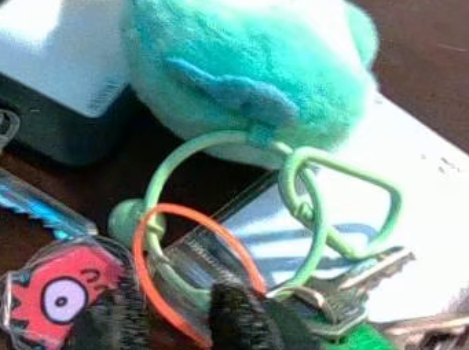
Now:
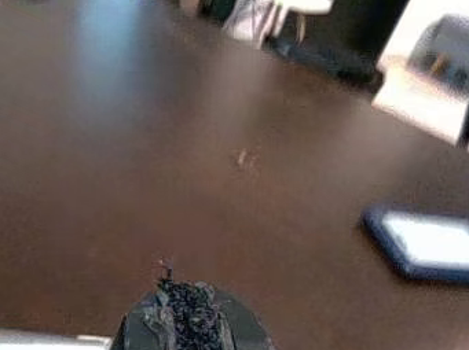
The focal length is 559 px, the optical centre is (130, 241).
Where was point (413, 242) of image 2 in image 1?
out of view
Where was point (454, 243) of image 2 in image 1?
out of view
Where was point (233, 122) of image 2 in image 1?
out of view
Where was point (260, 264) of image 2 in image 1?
out of view
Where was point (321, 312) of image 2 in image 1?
out of view
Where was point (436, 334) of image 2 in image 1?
out of view
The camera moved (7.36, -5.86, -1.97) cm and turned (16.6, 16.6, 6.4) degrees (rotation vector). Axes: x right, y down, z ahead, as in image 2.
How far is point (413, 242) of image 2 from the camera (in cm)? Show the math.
Same point in image 1: out of view, so can't triangulate
Estimated depth ≈ 39.1 cm
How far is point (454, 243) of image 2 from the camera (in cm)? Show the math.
Same point in image 1: out of view, so can't triangulate
Estimated depth ≈ 40.2 cm
